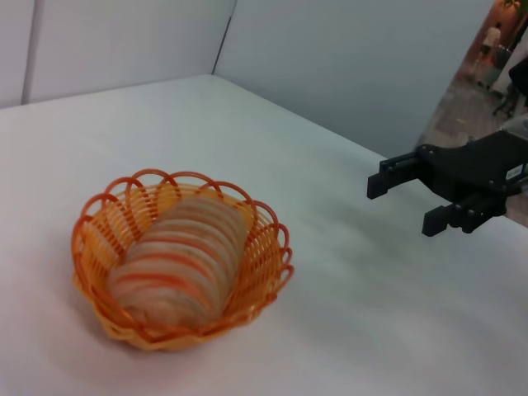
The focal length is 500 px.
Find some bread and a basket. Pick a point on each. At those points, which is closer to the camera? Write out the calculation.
Bread: pixel (175, 278), depth ≈ 27.7 cm
Basket: pixel (114, 220), depth ≈ 32.7 cm
Depths: 27.7 < 32.7
Closer: bread
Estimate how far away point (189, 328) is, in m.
0.27
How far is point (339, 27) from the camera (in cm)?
75.4
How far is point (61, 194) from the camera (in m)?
0.40
